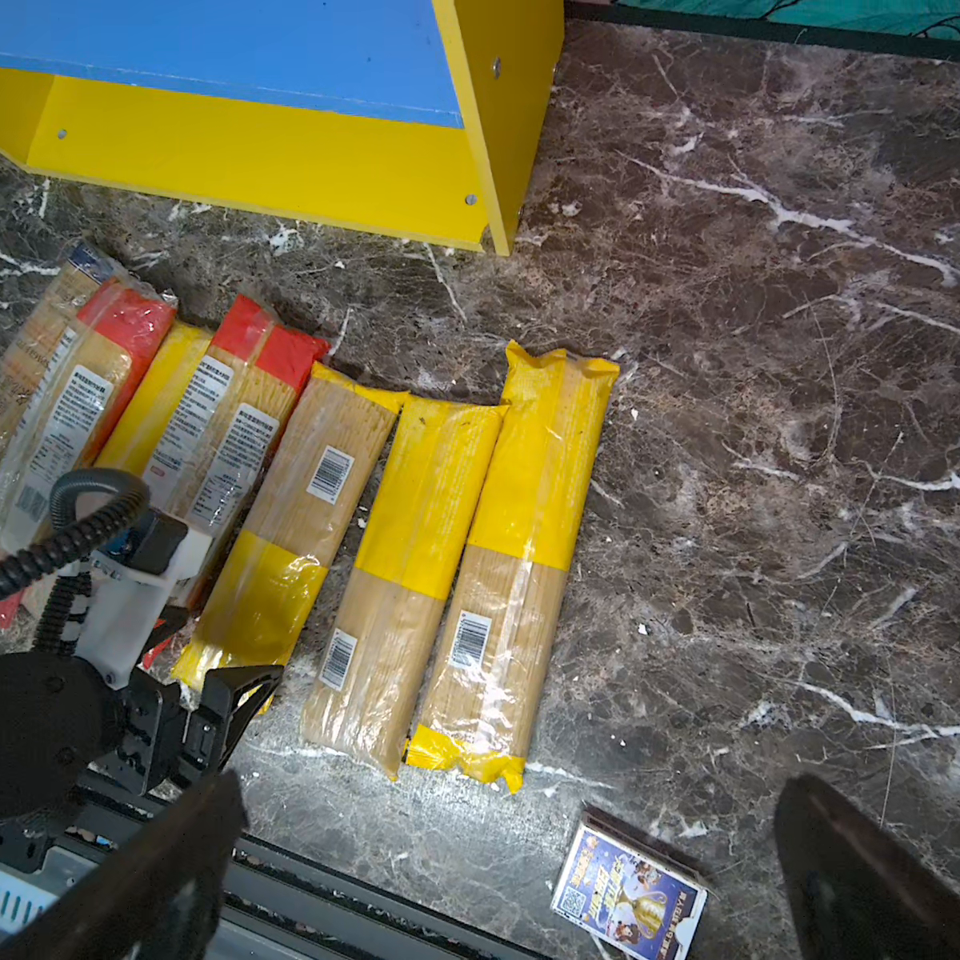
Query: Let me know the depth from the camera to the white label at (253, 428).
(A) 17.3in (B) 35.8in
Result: A
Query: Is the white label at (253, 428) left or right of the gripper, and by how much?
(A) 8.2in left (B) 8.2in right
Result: A
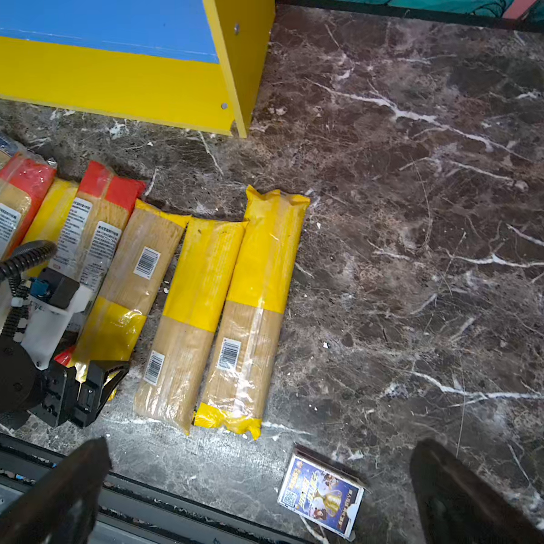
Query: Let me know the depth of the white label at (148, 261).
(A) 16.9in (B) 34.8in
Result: A
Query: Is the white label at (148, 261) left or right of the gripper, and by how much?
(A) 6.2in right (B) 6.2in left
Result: B
